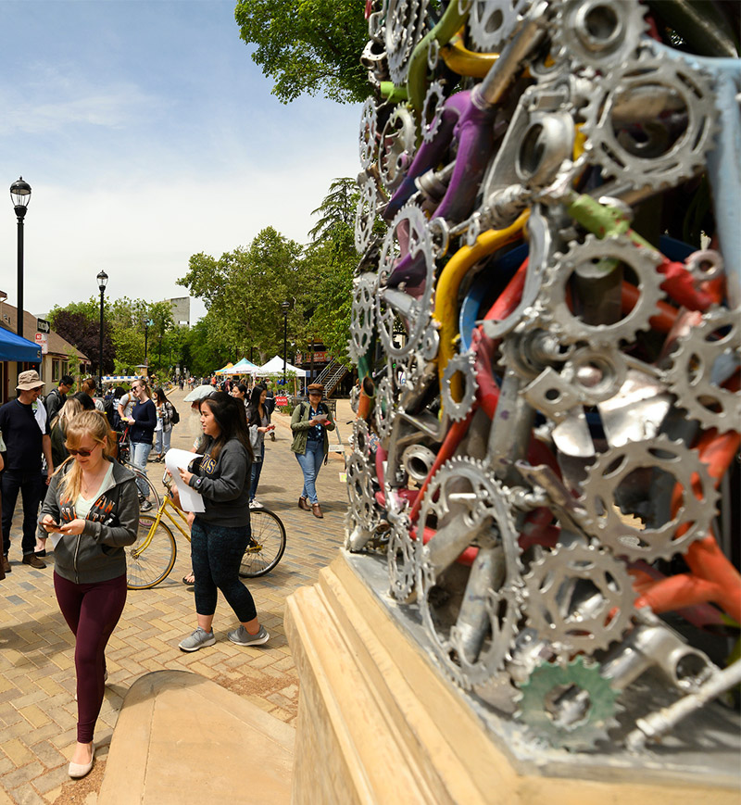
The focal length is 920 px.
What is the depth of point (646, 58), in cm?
235.2
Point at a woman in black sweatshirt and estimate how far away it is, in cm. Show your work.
Location: (89, 558)
Edges: (83, 774), (92, 413)
Size in pixels = √((92 - 83)² + (774 - 413)²) = 361 px
Actual size ≈ 164.3 cm
Depth = focal length · actual size / size in pixels = 920 · 164.3 / 361 = 418.7 cm
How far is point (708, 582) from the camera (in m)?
2.382
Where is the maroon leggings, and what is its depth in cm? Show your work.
Location: (91, 640)
Edges: (87, 742), (91, 584)
Size in pixels = √((91 - 87)² + (742 - 584)²) = 158 px
Actual size ≈ 70.9 cm
Depth = focal length · actual size / size in pixels = 920 · 70.9 / 158 = 412.8 cm
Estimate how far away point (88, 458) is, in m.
4.228
